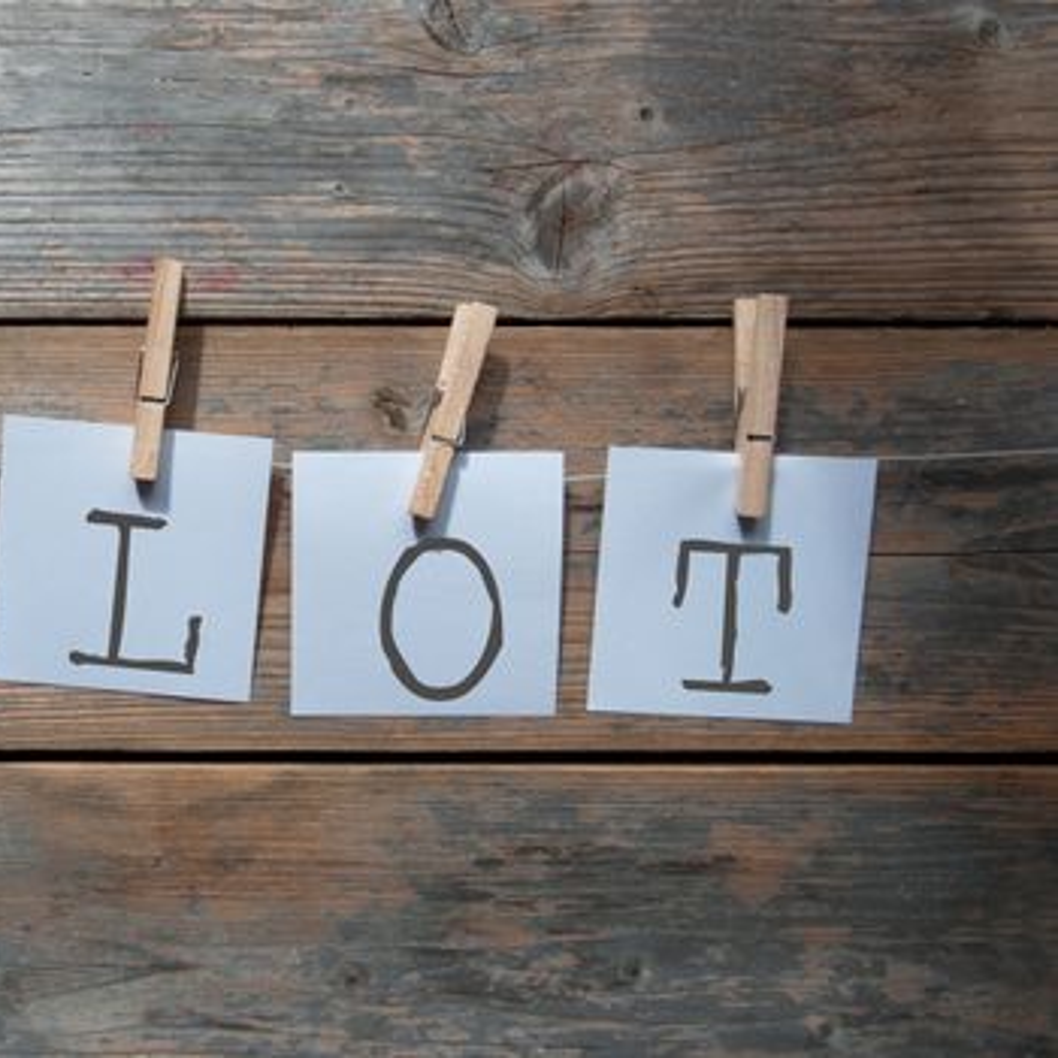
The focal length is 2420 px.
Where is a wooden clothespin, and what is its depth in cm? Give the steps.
Pixel: (757, 397)
Endpoints: (754, 518), (760, 294)
Apparent size = √((760 - 754)² + (518 - 294)²) = 224 px
Real size ≈ 7.2 cm
Depth = focal length × real size / apparent size = 2420 × 7.2 / 224 = 77.8 cm
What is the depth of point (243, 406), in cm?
78.9
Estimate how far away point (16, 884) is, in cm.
79.3
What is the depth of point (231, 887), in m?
0.793
